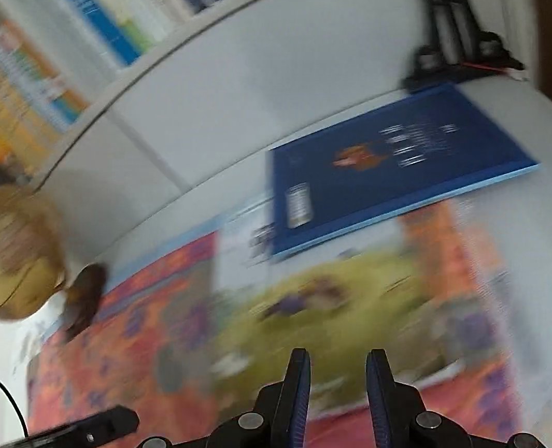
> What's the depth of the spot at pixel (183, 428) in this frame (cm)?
Looks like 21.0 cm.
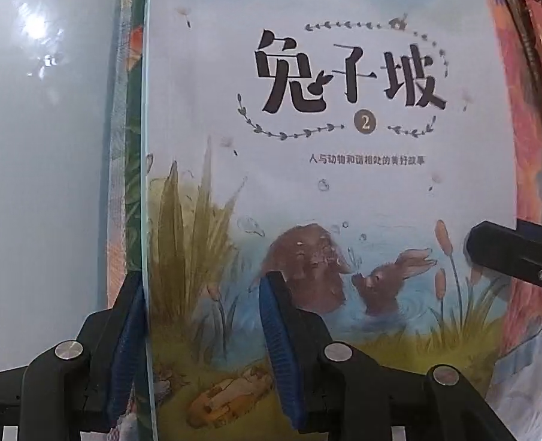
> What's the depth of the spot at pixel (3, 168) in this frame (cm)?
Looks like 11.5 cm.
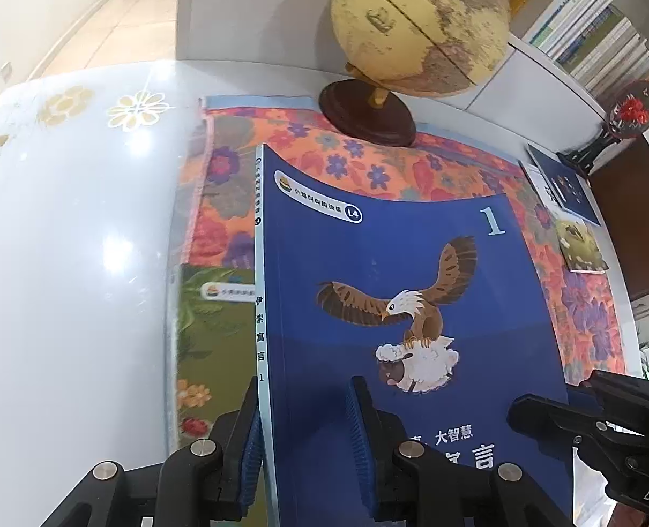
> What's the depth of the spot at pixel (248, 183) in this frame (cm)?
Looks like 30.0 cm.
